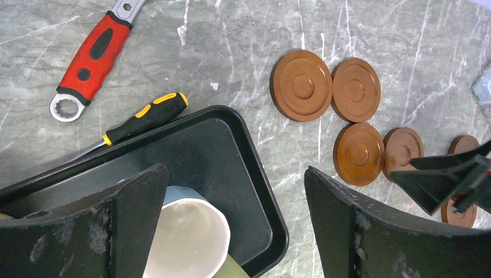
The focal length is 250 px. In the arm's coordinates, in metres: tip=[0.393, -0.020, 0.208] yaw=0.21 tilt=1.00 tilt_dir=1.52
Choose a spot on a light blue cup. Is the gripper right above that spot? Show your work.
Light blue cup: pixel (191, 237)
Going straight down, the gripper lands at: (184, 160)
Offset right in the image ≈ 0.003 m
Offset up in the image ≈ -0.086 m
Image right, in the arm's axes = (cos(yaw), sin(yaw)) = (cos(0.21), sin(0.21)) = (0.978, 0.208)
Image up, in the arm's axes = (-sin(yaw), cos(yaw)) = (-0.208, 0.978)
Move = offset right × image right + offset up × image up = 0.003 × (0.978, 0.208) + (-0.086) × (-0.208, 0.978) = (0.021, -0.083) m
Target = tip + move = (0.393, -0.020) + (0.021, -0.083) = (0.414, -0.103) m
Distance to move = √(0.021² + (-0.083)²) = 0.086 m
Lined up (within 0.02 m)? 0.086 ≥ 0.02, so no
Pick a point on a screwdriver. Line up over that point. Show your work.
Screwdriver: pixel (168, 106)
Going straight down, the gripper lands at: (184, 160)
Offset right in the image ≈ -0.026 m
Offset up in the image ≈ 0.065 m
Image right, in the arm's axes = (cos(yaw), sin(yaw)) = (cos(0.21), sin(0.21)) = (0.978, 0.208)
Image up, in the arm's axes = (-sin(yaw), cos(yaw)) = (-0.208, 0.978)
Move = offset right × image right + offset up × image up = -0.026 × (0.978, 0.208) + 0.065 × (-0.208, 0.978) = (-0.039, 0.058) m
Target = tip + move = (0.393, -0.020) + (-0.039, 0.058) = (0.354, 0.038) m
Distance to move = √((-0.039)² + 0.058²) = 0.070 m
Lined up before moving (within 0.02 m)? 0.070 ≥ 0.02, so no
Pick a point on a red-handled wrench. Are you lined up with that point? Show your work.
Red-handled wrench: pixel (89, 69)
Going straight down, the gripper lands at: (184, 160)
Offset right in the image ≈ -0.110 m
Offset up in the image ≈ 0.101 m
Image right, in the arm's axes = (cos(yaw), sin(yaw)) = (cos(0.21), sin(0.21)) = (0.978, 0.208)
Image up, in the arm's axes = (-sin(yaw), cos(yaw)) = (-0.208, 0.978)
Move = offset right × image right + offset up × image up = -0.110 × (0.978, 0.208) + 0.101 × (-0.208, 0.978) = (-0.129, 0.076) m
Target = tip + move = (0.393, -0.020) + (-0.129, 0.076) = (0.264, 0.056) m
Distance to move = √((-0.129)² + 0.076²) = 0.150 m
Lined up (within 0.02 m)? 0.150 ≥ 0.02, so no
